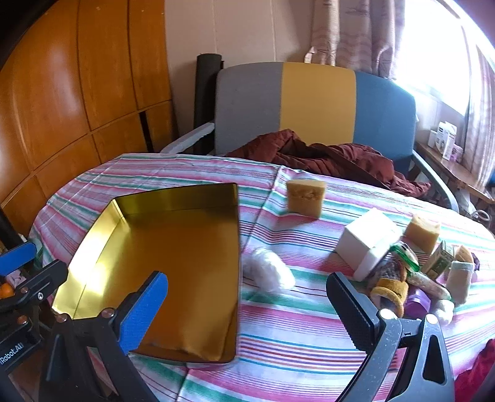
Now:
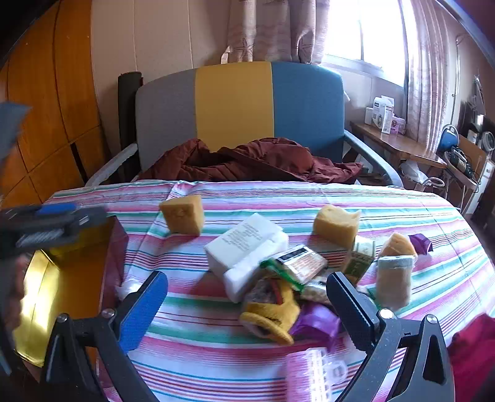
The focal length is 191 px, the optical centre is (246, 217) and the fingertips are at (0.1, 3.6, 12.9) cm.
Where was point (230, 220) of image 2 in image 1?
[342, 210]
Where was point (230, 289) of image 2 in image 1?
[365, 266]
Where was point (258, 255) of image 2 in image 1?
[388, 241]
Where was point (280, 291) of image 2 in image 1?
[402, 271]
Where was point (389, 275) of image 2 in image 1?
[458, 275]
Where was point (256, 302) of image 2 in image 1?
[388, 278]
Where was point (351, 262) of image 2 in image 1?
[438, 259]
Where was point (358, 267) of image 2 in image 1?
[441, 265]
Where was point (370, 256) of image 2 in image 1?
[452, 256]
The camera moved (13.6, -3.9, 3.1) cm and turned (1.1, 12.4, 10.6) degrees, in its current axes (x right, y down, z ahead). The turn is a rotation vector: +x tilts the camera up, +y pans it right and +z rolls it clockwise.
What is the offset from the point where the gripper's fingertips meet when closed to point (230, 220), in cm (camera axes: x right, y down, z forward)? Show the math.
Same point in image 1: (342, 210)
Lens distortion: too large to triangulate
Estimated depth: about 34.9 cm
Right of the camera = (x - centre x) * depth / focal length = (230 - 246) * 34.9 / 191 = -2.9 cm
Down from the camera = (y - centre y) * depth / focal length = (220 - 217) * 34.9 / 191 = 0.5 cm
From the fingertips = (right, down, depth) - fingertips = (-2.9, 0.5, 34.9) - (0.1, 3.6, 12.9) = (-3.0, -3.1, 22.0) cm
Between the fingers? no
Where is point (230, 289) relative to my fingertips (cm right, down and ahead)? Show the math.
Same point in image 1: (365, 266)
Lens distortion: too large to triangulate
Estimated depth: about 20.4 cm
Right of the camera: about -1.9 cm
Down from the camera: about 8.2 cm
From the fingertips = (right, down, depth) - fingertips = (-1.9, 8.2, 20.4) - (0.1, 3.6, 12.9) = (-2.0, 4.6, 7.5) cm
Between the fingers? no
